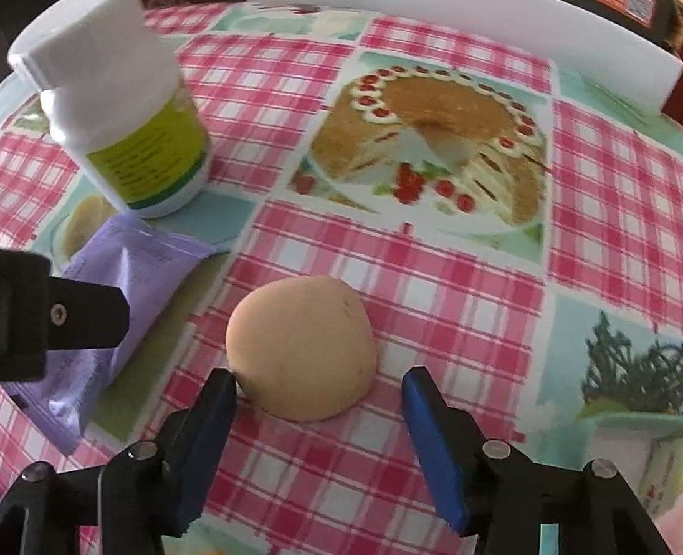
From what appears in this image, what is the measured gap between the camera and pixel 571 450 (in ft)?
0.36

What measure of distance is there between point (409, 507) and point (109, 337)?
10.9 centimetres

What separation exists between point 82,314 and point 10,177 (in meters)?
0.20

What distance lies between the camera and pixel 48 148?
0.621 ft

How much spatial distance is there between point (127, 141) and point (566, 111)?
22.6 centimetres

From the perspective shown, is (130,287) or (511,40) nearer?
(130,287)

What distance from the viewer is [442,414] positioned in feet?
0.29

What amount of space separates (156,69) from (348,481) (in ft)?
0.51

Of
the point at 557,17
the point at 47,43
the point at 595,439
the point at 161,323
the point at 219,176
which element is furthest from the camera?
the point at 557,17

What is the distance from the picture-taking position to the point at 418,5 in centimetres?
25.2

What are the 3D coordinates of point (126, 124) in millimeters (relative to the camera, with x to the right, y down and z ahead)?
(-74, -54, 111)

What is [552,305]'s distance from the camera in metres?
0.14

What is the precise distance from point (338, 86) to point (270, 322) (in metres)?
0.14

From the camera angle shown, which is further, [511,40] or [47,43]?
[511,40]

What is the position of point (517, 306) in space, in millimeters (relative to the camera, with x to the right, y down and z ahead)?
(68, 11, 137)

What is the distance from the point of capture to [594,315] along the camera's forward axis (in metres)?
0.13

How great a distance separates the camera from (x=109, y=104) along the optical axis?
0.336ft

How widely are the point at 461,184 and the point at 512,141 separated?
4.5 cm

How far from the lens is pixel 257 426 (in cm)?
12.1

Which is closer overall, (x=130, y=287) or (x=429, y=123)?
(x=130, y=287)

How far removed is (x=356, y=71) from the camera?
0.20 m

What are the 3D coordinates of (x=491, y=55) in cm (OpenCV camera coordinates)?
(9.9, -14.1, 20.3)

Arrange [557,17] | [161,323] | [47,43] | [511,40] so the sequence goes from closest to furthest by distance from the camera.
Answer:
[47,43] < [161,323] < [557,17] < [511,40]
